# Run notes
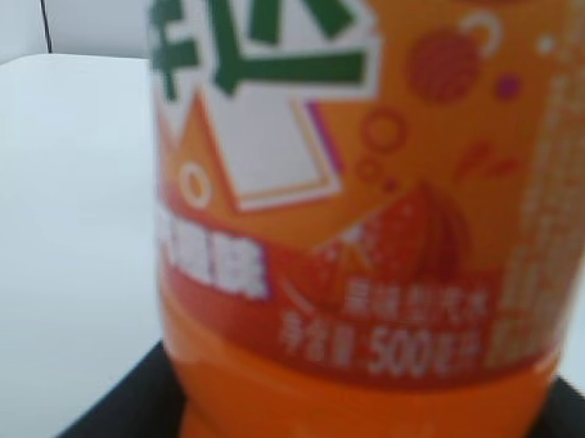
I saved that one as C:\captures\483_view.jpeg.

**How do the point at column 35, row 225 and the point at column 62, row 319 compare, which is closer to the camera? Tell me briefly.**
Closer: the point at column 62, row 319

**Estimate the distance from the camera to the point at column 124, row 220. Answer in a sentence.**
I'd say 31.1cm.

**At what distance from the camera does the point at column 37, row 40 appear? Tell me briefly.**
62.0cm.

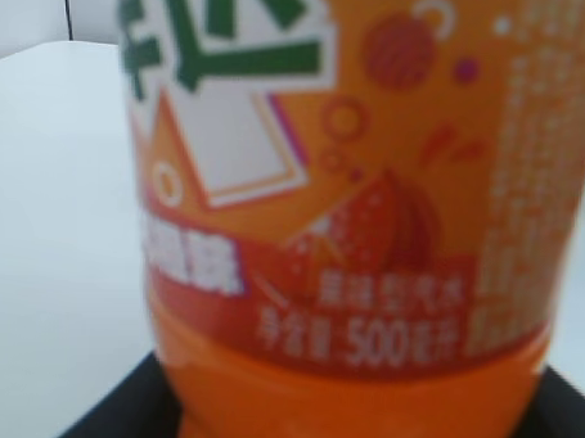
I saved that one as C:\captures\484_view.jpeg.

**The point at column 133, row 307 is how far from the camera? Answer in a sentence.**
That's 24.4cm.

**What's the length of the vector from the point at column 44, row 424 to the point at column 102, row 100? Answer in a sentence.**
The distance is about 29.4cm.

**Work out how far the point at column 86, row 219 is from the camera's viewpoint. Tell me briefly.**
Depth: 30.0cm.

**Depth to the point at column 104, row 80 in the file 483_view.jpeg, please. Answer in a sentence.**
Its depth is about 50.8cm.

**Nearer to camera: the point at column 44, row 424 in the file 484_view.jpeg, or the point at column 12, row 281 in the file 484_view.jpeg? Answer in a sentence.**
The point at column 44, row 424 in the file 484_view.jpeg is nearer.

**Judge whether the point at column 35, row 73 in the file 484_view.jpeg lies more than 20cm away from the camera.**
yes

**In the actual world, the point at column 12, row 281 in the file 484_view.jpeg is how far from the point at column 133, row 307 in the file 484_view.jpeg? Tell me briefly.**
Straight line: 5.0cm.

